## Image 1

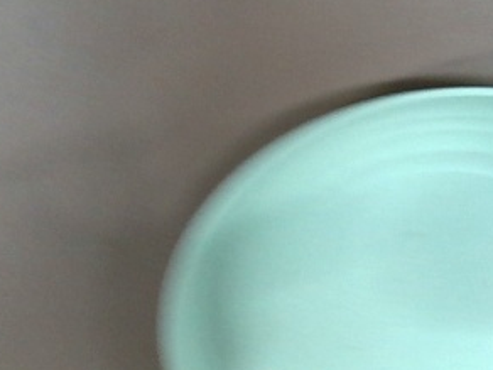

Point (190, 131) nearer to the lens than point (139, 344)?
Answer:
yes
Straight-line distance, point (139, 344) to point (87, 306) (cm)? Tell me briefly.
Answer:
Somewhere around 3 centimeters.
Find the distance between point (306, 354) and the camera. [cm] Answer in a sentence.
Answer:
It's 29 centimeters away.
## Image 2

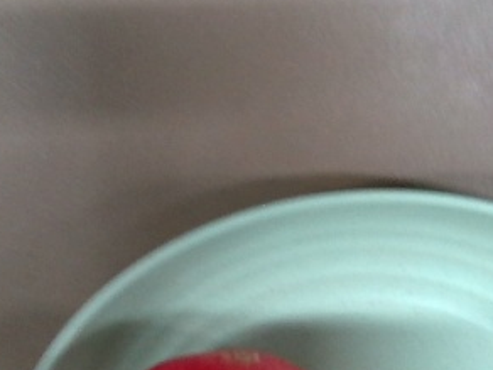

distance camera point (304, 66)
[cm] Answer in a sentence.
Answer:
I'd say 18 centimeters.
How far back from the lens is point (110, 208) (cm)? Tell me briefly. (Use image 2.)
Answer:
Around 20 centimeters.
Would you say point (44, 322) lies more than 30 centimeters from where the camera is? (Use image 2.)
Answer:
no
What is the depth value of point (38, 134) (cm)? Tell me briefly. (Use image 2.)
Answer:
Close to 19 centimeters.
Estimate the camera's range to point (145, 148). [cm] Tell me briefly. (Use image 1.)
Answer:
27 centimeters, roughly.
